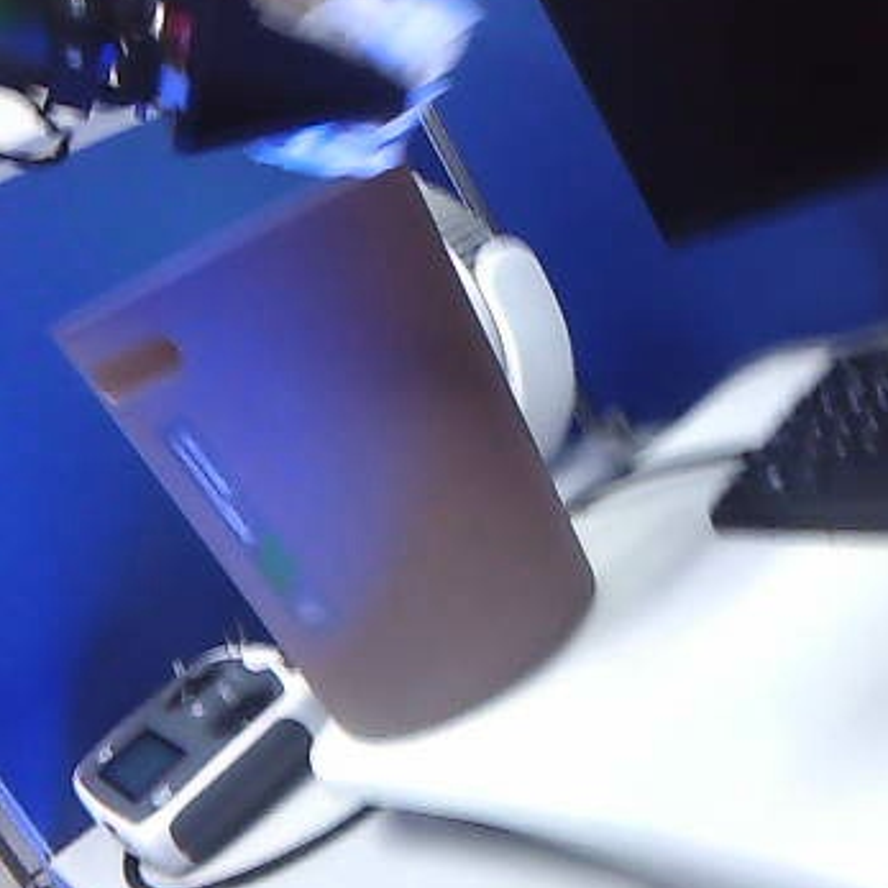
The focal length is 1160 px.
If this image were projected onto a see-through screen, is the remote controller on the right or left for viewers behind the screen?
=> Right.
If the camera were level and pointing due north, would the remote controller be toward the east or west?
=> West.
